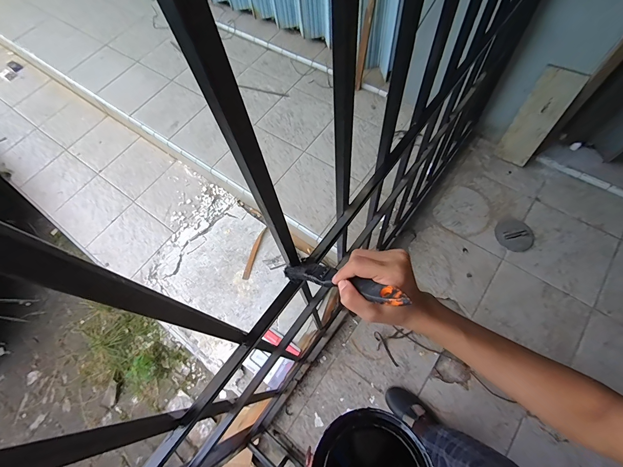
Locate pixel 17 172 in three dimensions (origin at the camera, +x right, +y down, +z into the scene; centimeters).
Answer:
(-149.5, -30.9, 154.2)

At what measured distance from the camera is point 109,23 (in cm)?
174.6

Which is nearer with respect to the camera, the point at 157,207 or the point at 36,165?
the point at 157,207

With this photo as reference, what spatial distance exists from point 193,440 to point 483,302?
1.180 metres

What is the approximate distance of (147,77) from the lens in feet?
5.176

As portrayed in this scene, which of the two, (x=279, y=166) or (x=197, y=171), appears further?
(x=197, y=171)

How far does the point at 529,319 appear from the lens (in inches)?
38.61

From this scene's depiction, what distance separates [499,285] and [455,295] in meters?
0.151

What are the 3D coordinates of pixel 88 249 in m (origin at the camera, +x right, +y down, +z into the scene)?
(-0.985, 0.071, 1.342)

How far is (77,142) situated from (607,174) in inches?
94.16

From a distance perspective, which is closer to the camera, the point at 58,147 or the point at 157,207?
the point at 157,207

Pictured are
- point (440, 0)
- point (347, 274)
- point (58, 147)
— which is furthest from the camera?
point (58, 147)

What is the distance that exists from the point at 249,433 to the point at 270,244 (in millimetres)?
656

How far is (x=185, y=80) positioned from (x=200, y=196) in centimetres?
60.5

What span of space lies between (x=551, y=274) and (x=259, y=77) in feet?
4.910

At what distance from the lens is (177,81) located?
1530 mm

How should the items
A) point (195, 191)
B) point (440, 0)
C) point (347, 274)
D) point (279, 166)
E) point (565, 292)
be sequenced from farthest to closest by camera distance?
1. point (195, 191)
2. point (279, 166)
3. point (565, 292)
4. point (440, 0)
5. point (347, 274)

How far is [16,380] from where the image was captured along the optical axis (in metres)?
1.340

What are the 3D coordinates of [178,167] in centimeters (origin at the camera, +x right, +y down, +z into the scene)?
(-65.2, -32.4, 148.1)

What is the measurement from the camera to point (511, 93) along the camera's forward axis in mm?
1090

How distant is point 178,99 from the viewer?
1.479 metres

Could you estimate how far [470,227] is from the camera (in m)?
1.114

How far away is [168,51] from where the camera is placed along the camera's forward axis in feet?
5.349
